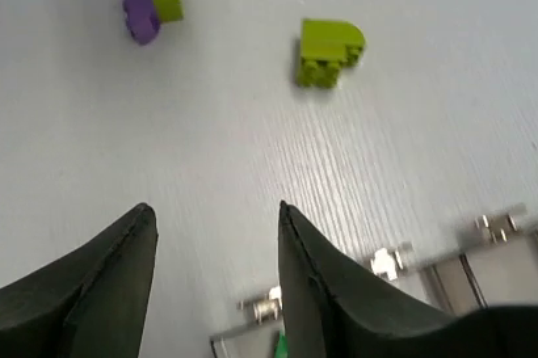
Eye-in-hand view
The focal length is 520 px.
Moving the purple lego at (142, 20) away from the photo's centre by pulling: which side is the puller on, right or left?
left
To keep a tool well away from the yellow-green lego at (332, 43), on which side of the purple lego at (142, 20) should it wait, left or right in the image?
left
